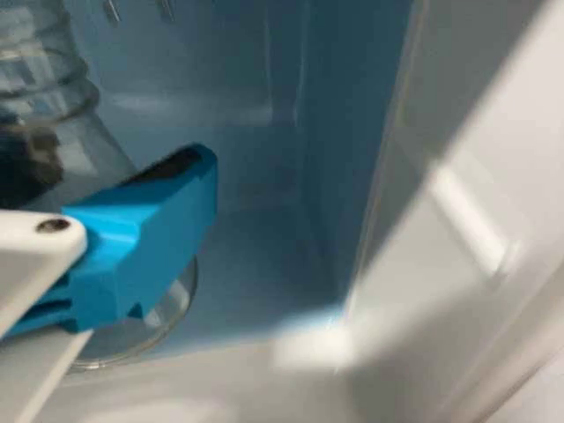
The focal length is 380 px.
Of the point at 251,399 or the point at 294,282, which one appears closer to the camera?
the point at 251,399

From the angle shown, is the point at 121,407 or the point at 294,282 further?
the point at 294,282

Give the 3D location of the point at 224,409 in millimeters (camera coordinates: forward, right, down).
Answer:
(238, -33, 121)

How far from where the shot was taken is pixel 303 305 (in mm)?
282

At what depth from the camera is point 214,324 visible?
27.3 centimetres

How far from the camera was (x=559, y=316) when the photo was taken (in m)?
0.097

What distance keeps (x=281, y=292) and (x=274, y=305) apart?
12 millimetres

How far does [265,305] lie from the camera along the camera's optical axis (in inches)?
11.12

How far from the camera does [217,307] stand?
281 mm

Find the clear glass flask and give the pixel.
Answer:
[53,88]

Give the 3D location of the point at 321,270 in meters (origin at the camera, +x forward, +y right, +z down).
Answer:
(0.293, 0.033, 0.044)

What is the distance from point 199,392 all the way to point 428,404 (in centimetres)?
14.2

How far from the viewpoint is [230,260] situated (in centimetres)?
30.7

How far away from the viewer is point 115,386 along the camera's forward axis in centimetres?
24.8

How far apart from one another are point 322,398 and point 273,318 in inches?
2.41

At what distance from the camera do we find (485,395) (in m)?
0.133

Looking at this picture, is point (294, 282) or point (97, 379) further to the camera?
point (294, 282)

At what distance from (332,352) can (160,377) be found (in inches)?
4.50
